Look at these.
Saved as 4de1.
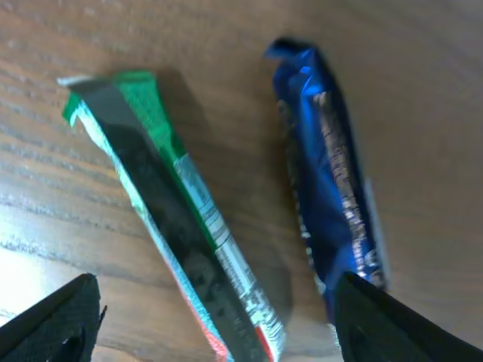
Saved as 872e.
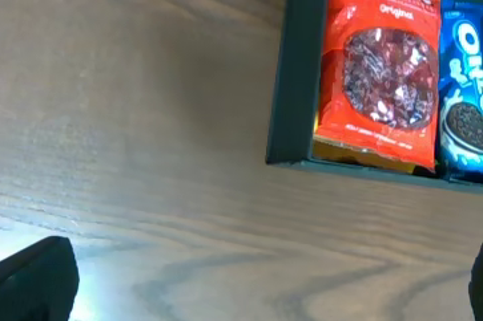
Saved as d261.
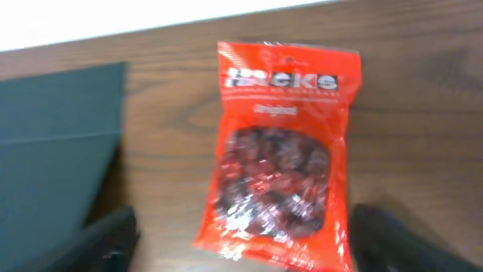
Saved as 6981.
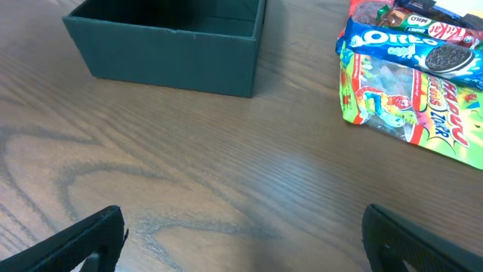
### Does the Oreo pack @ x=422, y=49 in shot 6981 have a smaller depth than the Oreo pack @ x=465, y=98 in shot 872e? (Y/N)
Y

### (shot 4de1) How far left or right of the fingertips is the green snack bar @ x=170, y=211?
1.4 centimeters to the left

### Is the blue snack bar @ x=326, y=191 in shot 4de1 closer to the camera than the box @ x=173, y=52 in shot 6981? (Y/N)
Y

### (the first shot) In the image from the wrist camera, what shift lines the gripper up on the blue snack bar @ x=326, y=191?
4.3 centimeters to the right; 1.6 centimeters up

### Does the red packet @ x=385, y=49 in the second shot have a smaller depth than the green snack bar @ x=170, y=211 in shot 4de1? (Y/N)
N

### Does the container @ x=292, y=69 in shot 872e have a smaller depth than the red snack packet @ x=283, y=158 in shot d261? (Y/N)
N

